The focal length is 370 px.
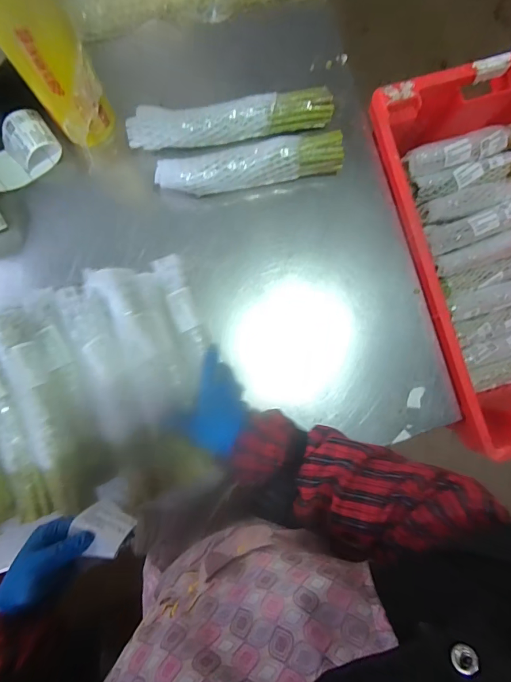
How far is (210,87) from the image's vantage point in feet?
2.05

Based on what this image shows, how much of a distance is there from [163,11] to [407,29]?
123.0 centimetres

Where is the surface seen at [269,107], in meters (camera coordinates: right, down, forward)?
(0.021, -0.356, 0.566)

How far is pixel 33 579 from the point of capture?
1.224 feet

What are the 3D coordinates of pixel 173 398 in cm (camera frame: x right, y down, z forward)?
(-11.2, 7.8, 50.7)

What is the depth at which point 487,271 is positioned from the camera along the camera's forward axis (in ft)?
2.53

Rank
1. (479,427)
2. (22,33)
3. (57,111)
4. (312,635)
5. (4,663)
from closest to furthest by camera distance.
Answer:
(312,635) → (4,663) → (22,33) → (57,111) → (479,427)

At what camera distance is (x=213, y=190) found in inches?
22.83

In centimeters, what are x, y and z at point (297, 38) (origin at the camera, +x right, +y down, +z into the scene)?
(7.0, -50.4, 61.9)

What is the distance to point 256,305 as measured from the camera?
2.016 feet

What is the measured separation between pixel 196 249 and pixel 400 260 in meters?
0.34

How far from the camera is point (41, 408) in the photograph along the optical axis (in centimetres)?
48.8

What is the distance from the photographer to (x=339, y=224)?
0.61 metres

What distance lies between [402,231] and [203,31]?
0.47 meters

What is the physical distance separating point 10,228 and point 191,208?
30.2 centimetres

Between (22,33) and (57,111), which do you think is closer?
(22,33)

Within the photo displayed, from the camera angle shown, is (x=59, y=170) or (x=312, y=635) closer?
(x=312, y=635)

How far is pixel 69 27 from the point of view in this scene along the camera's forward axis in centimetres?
41.7

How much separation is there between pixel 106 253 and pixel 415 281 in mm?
509

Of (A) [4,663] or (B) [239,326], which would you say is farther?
(B) [239,326]

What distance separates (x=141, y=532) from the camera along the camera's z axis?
0.49 metres

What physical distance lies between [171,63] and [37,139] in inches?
10.01

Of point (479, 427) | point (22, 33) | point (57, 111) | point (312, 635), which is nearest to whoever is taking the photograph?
point (312, 635)
